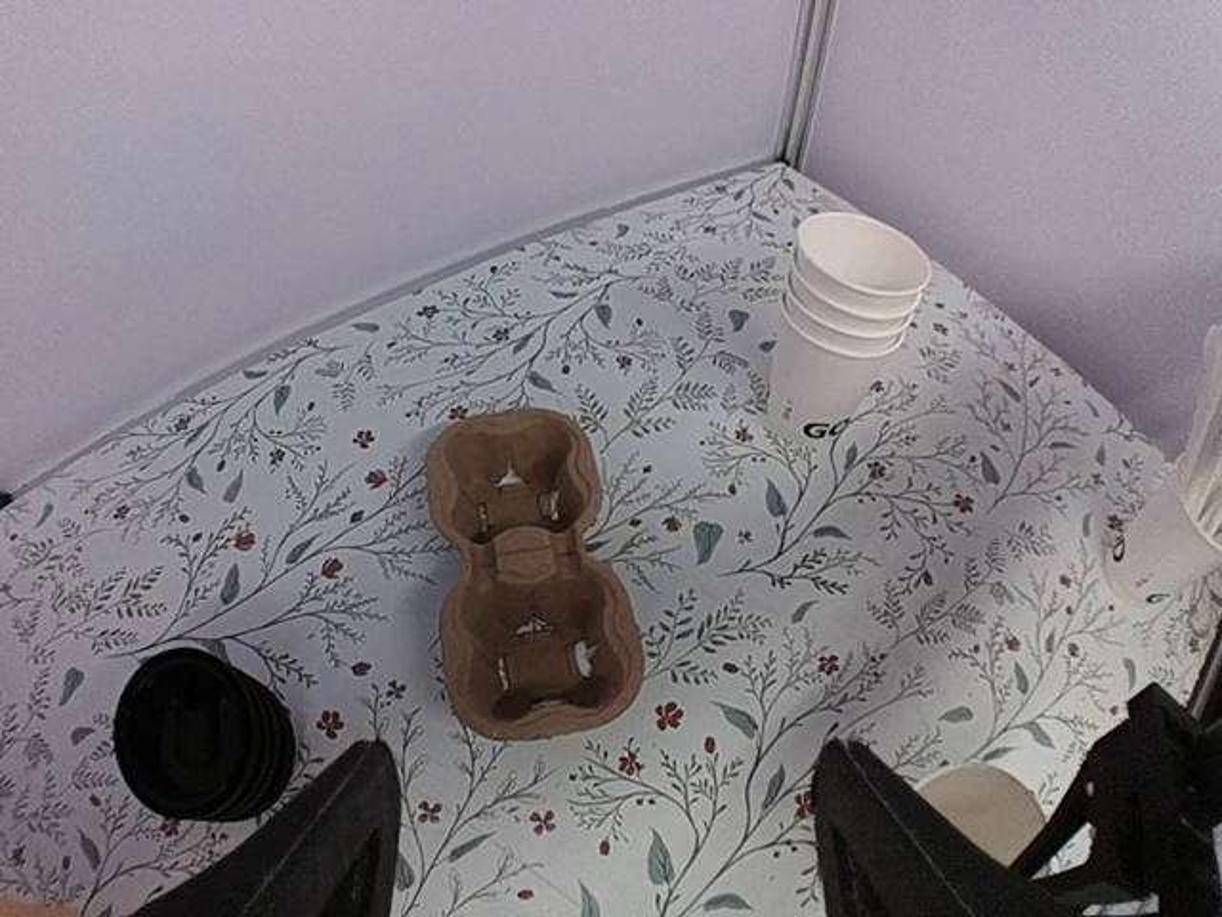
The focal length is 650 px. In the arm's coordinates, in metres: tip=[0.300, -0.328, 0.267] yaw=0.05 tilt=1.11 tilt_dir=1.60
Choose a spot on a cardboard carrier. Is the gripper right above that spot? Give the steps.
Cardboard carrier: pixel (514, 574)
Spot straight below the gripper: (581, 854)
Gap right in the picture ≈ -0.041 m
Gap up in the picture ≈ 0.149 m
Picture right, in the arm's axes = (cos(yaw), sin(yaw)) = (cos(0.05), sin(0.05)) = (0.999, 0.050)
Picture up, in the arm's axes = (-sin(yaw), cos(yaw)) = (-0.050, 0.999)
Move = gap right × picture right + gap up × picture up = -0.041 × (0.999, 0.050) + 0.149 × (-0.050, 0.999) = (-0.048, 0.147) m
Goal = tip + move = (0.300, -0.328) + (-0.048, 0.147) = (0.252, -0.181) m
Length of the move = √((-0.048)² + 0.147²) = 0.155 m
Lined up (within 0.02 m)? 0.155 ≥ 0.02, so no
